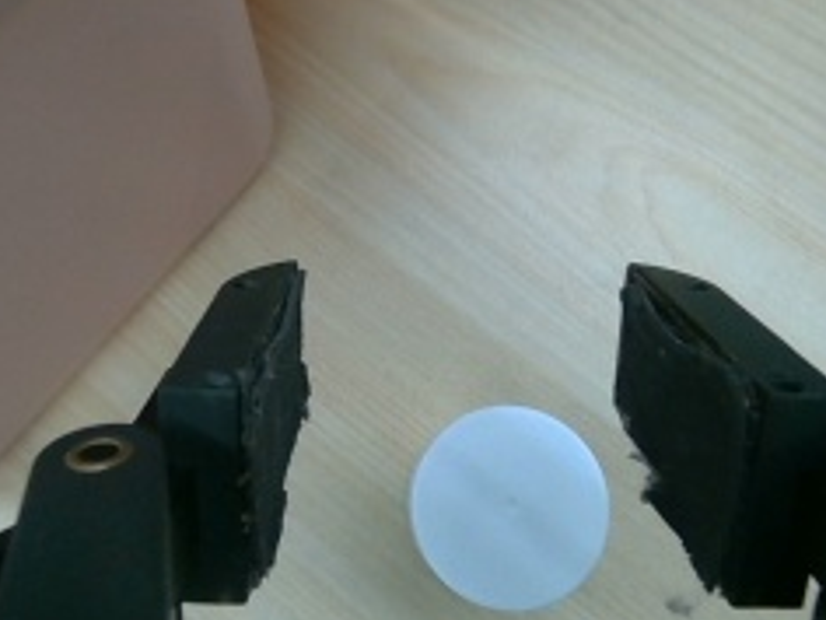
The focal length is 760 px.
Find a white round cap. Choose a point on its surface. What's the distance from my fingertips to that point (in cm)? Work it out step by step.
Where the fingertips would meet: at (454, 316), depth: about 11.2 cm
White round cap: at (512, 513), depth: about 15.1 cm
Forward = object depth - fingertip depth = 15.1 - 11.2 = 3.9 cm
Right of the fingertips: about 1.5 cm
Down from the fingertips: about 4.1 cm
Total distance = sqrt(forward^2 + right^2 + down^2) = sqrt(3.9^2 + 1.5^2 + 4.1^2) = 5.9 cm
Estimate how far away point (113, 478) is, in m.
0.065
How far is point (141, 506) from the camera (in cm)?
6.2
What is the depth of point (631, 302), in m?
0.098
